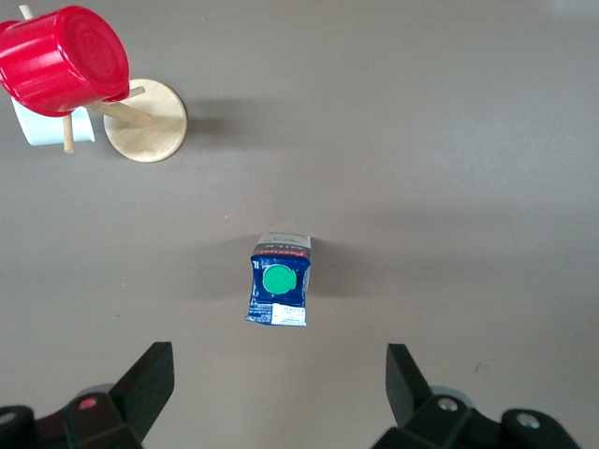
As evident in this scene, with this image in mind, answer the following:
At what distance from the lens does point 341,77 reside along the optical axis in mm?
558

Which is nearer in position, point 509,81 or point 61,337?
point 509,81

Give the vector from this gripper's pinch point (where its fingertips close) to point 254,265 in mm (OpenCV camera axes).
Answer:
(-43, -22, 239)

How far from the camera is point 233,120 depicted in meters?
0.565

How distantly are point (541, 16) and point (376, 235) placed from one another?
0.417m

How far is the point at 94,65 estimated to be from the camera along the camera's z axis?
0.923 ft

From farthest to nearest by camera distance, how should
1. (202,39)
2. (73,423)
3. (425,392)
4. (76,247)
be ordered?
(76,247)
(202,39)
(425,392)
(73,423)

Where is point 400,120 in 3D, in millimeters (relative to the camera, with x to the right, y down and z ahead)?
(153, -170, 569)

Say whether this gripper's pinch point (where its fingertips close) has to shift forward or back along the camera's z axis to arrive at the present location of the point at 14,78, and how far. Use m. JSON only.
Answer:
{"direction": "forward", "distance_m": 0.108}

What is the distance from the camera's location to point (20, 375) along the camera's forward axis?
24.40 inches

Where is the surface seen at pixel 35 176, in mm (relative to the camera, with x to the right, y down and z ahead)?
(-426, -83, 573)

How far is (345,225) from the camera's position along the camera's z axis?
0.591 metres

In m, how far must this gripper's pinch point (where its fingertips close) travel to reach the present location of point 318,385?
0.512

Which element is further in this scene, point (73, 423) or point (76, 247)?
point (76, 247)

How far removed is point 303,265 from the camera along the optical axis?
0.408 m

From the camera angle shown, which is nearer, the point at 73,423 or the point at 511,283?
the point at 73,423

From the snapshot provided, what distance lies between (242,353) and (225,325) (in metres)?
0.057

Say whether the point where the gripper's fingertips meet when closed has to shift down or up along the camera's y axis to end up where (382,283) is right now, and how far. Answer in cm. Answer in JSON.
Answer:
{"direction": "down", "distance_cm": 3.0}

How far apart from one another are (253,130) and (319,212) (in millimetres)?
167

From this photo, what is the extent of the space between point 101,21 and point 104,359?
21.35 inches

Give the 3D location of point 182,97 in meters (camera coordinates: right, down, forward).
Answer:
(-0.185, -0.203, 0.559)

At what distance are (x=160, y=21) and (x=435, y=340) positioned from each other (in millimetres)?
675

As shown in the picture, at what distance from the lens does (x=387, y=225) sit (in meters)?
0.591

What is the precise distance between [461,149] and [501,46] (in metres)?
0.165

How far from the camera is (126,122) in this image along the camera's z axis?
1.652ft

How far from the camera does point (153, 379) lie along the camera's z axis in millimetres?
131

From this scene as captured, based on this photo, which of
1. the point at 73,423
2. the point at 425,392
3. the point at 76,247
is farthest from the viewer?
the point at 76,247
